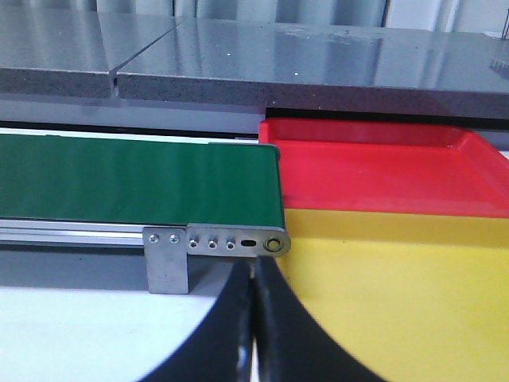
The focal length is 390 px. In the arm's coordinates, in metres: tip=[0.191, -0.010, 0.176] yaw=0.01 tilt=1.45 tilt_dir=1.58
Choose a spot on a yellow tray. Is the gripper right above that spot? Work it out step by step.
Yellow tray: pixel (409, 290)
Spot straight below the gripper: below the image
Gap right in the image ≈ 0.134 m
Gap up in the image ≈ 0.173 m
Image right, in the arm's axes = (cos(yaw), sin(yaw)) = (cos(0.01), sin(0.01)) = (1.000, 0.010)
Image up, in the arm's axes = (-sin(yaw), cos(yaw)) = (-0.010, 1.000)
Move = gap right · image right + gap up · image up = 0.134 · (1.000, 0.010) + 0.173 · (-0.010, 1.000) = (0.132, 0.174) m
Target = tip + move = (0.191, -0.010) + (0.132, 0.174) = (0.323, 0.164) m
Distance to move = √(0.132² + 0.174²) = 0.218 m
Lined up (within 0.02 m)? 0.218 ≥ 0.02, so no
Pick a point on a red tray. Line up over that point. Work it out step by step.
Red tray: pixel (338, 165)
Spot straight below the gripper: below the image
Gap right in the image ≈ 0.115 m
Gap up in the image ≈ 0.406 m
Image right, in the arm's axes = (cos(yaw), sin(yaw)) = (cos(0.01), sin(0.01)) = (1.000, 0.010)
Image up, in the arm's axes = (-sin(yaw), cos(yaw)) = (-0.010, 1.000)
Move = gap right · image right + gap up · image up = 0.115 · (1.000, 0.010) + 0.406 · (-0.010, 1.000) = (0.111, 0.407) m
Target = tip + move = (0.191, -0.010) + (0.111, 0.407) = (0.302, 0.397) m
Distance to move = √(0.111² + 0.407²) = 0.422 m
Lined up before moving (within 0.02 m)? 0.422 ≥ 0.02, so no
